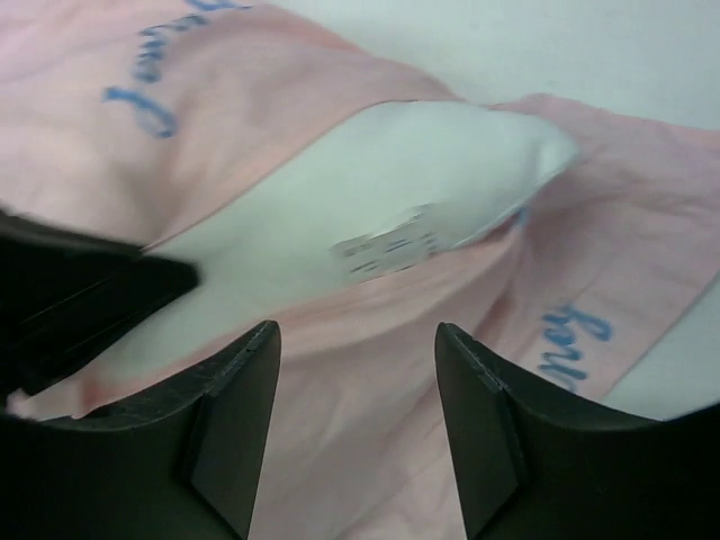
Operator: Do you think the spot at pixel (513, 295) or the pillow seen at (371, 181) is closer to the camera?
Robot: Measured from the camera, the closer of the spot at pixel (513, 295) and the pillow seen at (371, 181) is the pillow seen at (371, 181).
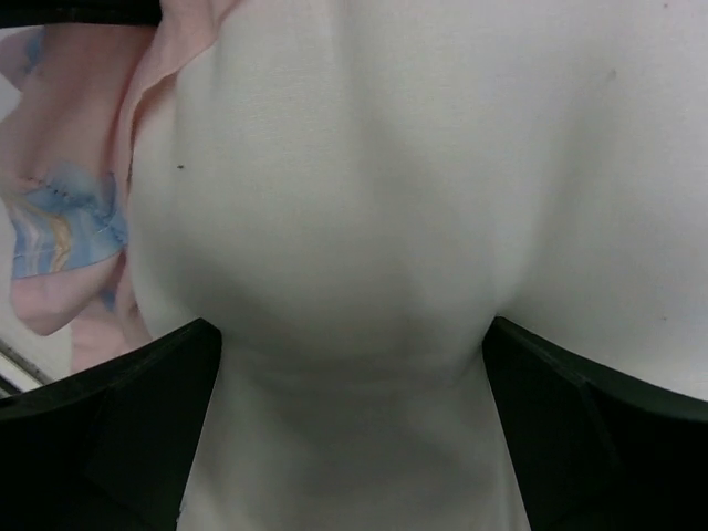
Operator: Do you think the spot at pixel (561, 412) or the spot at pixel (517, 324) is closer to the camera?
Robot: Measured from the camera, the closer of the spot at pixel (561, 412) and the spot at pixel (517, 324) is the spot at pixel (561, 412).
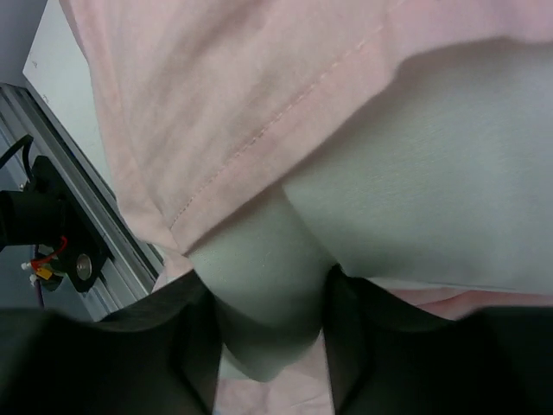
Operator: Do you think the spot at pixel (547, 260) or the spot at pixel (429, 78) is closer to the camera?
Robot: Measured from the camera, the closer of the spot at pixel (547, 260) and the spot at pixel (429, 78) is the spot at pixel (429, 78).
